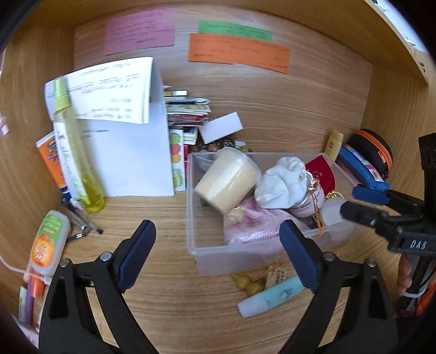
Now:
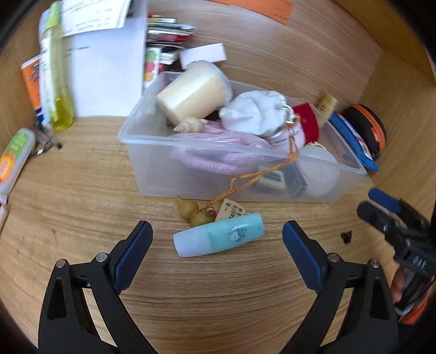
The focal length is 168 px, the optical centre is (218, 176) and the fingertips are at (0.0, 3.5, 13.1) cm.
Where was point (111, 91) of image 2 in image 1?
[141, 174]
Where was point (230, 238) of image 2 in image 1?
[281, 297]
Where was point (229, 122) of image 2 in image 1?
[264, 203]
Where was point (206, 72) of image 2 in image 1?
[236, 160]
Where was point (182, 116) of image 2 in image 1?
[226, 208]
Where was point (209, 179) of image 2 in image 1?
[259, 258]
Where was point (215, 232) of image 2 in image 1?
[270, 296]
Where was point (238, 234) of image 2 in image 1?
[286, 293]
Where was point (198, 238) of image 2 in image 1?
[258, 303]
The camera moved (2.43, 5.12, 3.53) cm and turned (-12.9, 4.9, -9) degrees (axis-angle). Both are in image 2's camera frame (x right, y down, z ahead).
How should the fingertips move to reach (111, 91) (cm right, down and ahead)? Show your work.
In image 1: (141, 174)
Lens distortion: too large to triangulate
Estimated depth: about 19.1 cm
Right of the camera: about -16.0 cm
Down from the camera: about -12.8 cm
Offset = (right, down, depth) - fingertips = (-16.0, -12.8, 19.1) - (0.0, 3.5, 13.1) = (-16.0, -16.3, 6.0) cm
Between the fingers? no
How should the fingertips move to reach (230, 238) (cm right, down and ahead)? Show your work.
In image 1: (281, 297)
Lens distortion: too large to triangulate
Estimated depth: about 12.1 cm
Right of the camera: about 1.0 cm
Down from the camera: about 4.7 cm
Offset = (right, down, depth) - fingertips = (1.0, 4.7, 12.1) - (0.0, 3.5, 13.1) = (1.0, 1.2, -1.0) cm
Between the fingers? yes
